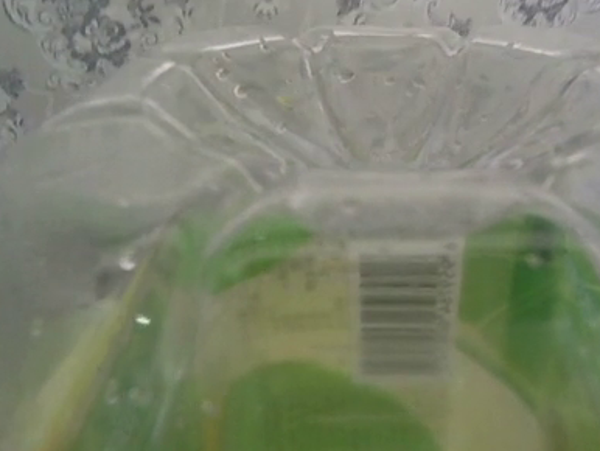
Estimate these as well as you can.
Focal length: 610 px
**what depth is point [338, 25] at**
approximately 9.9 in

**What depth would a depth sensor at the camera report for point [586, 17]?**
approximately 10.4 in

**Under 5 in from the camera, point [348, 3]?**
nope

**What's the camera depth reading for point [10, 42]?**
approximately 9.4 in

